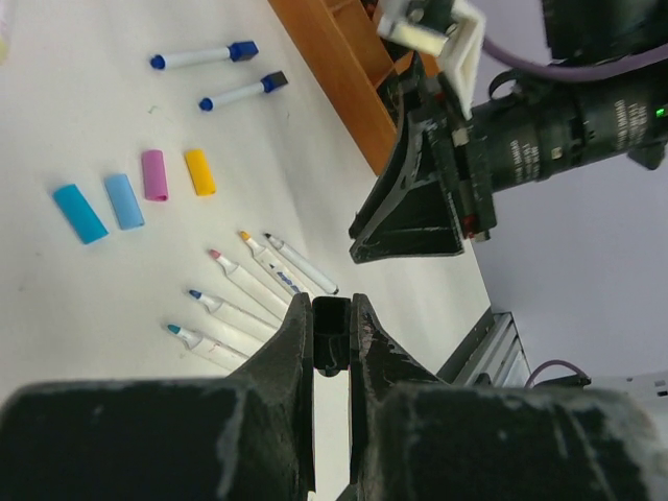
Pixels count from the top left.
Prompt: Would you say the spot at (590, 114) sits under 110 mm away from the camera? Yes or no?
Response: No.

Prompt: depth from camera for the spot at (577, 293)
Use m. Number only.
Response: 0.673

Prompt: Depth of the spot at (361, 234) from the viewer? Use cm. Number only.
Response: 29.1

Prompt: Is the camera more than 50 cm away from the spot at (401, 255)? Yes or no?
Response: No.

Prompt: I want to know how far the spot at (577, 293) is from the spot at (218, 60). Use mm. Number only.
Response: 645

